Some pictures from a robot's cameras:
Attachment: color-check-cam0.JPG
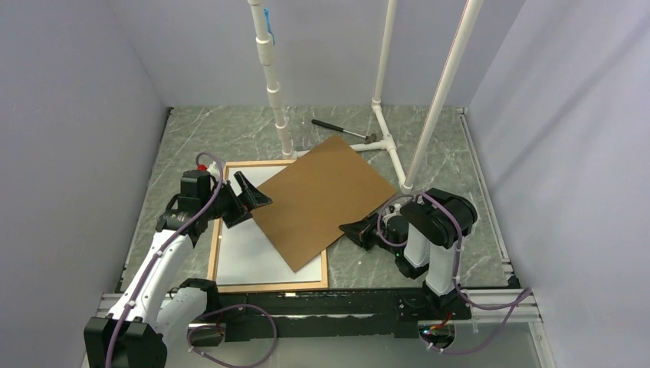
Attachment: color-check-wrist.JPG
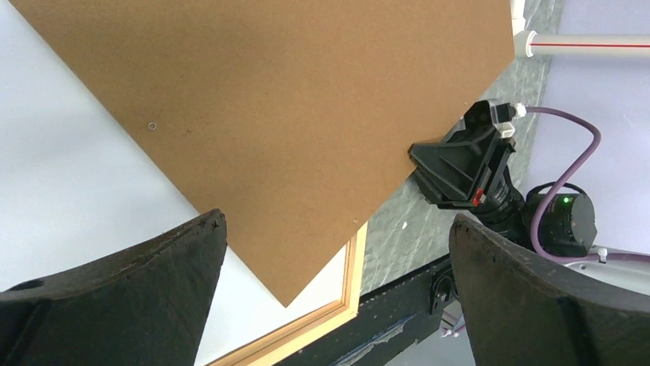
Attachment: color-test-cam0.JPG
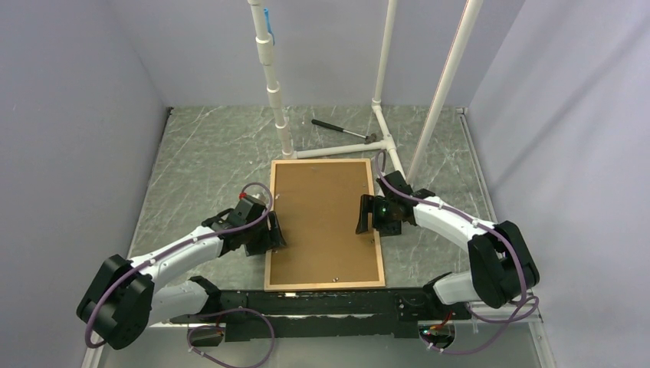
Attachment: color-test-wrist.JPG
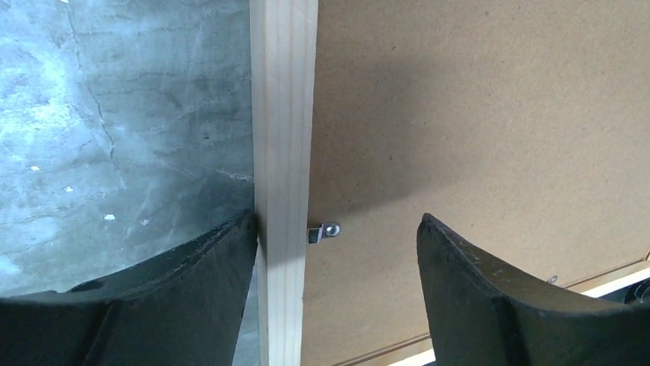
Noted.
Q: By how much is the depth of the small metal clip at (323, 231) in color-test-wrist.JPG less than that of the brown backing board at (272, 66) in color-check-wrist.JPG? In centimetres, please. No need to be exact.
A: 9 cm
